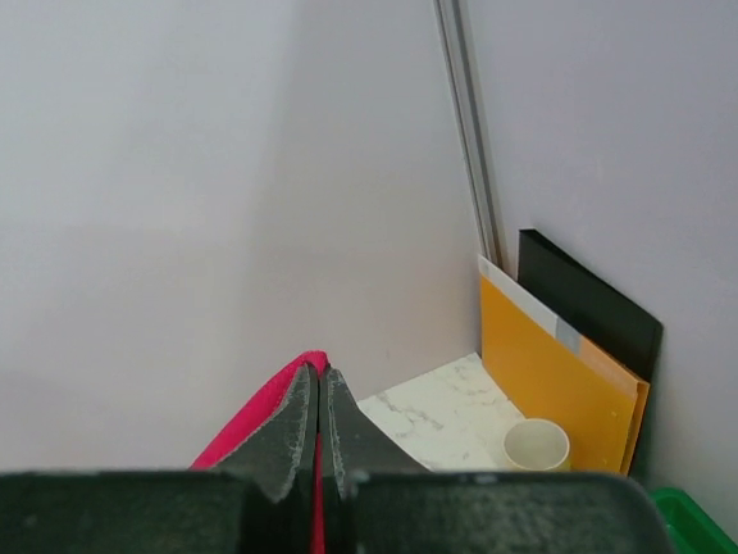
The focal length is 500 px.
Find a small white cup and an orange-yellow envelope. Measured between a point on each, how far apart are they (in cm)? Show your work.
Small white cup: at (536, 445), depth ≈ 67.4 cm
Orange-yellow envelope: at (552, 372), depth ≈ 67.2 cm
Offset across the image ≈ 10.2 cm
Depth offset = 67.4 − 67.2 = 0.2 cm
Straight-line distance = √(offset across the image² + depth offset²) = √(10.2² + 0.2²) = 10.2 cm
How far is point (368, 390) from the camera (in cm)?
93.3
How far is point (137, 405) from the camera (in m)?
0.839
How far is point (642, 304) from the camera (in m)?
0.513
